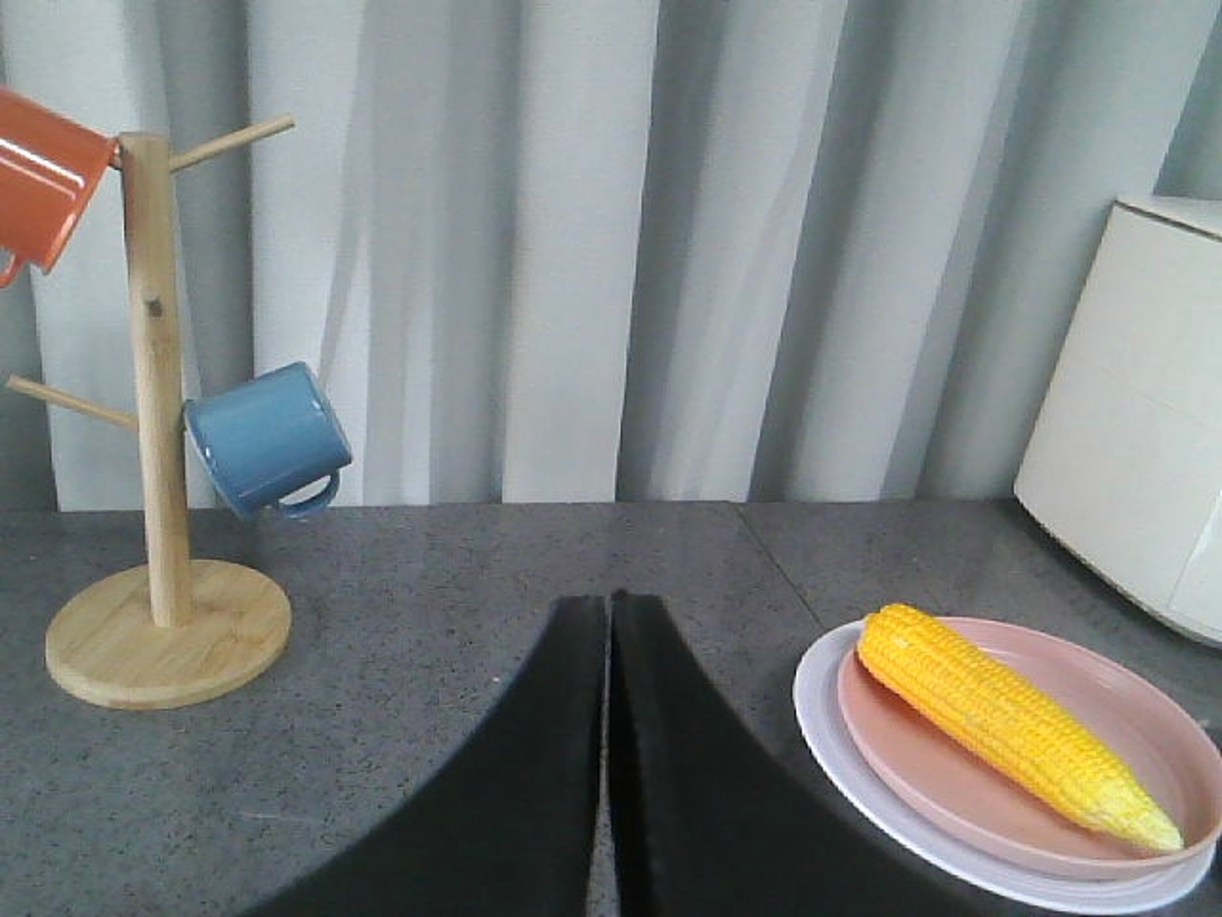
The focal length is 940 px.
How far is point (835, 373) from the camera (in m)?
0.803
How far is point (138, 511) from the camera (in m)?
0.669
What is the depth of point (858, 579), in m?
0.726
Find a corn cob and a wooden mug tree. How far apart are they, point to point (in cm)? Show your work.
Corn cob: pixel (957, 686), depth ~ 51.7 cm
Wooden mug tree: pixel (172, 631), depth ~ 54.9 cm
Difference across the image ~ 44.3 cm
Depth difference = 54.9 - 51.7 = 3.2 cm
Distance = sqrt(difference across the image**2 + depth difference**2) = sqrt(44.3**2 + 3.2**2) = 44.4 cm
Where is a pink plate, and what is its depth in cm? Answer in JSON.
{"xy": [936, 774], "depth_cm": 50.9}
